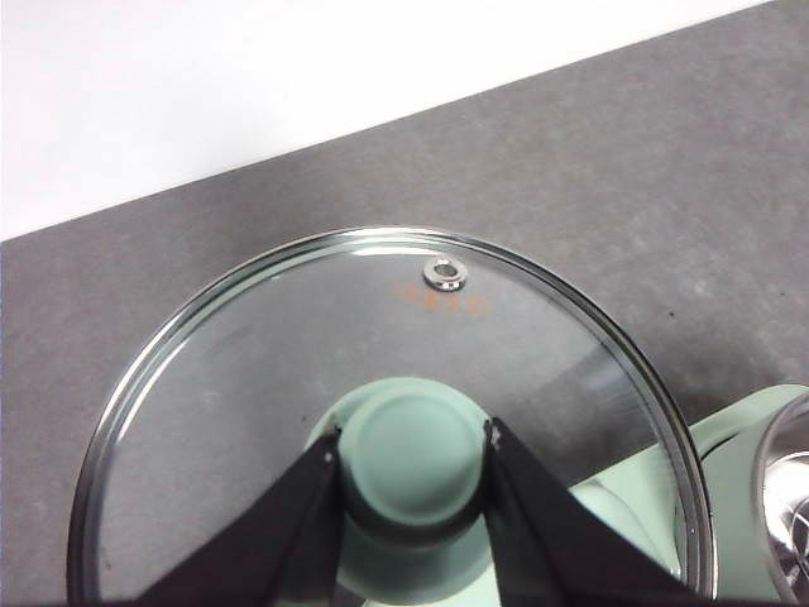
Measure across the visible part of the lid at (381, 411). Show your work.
Real size ≈ 15.4 cm
Opposite edges: (102, 414), (673, 408)
Size in pixels = sqrt((673 - 102)^2 + (414 - 408)^2) = 571 px
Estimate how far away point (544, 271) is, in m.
0.18
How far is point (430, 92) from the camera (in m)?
0.56
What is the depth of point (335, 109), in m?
0.52
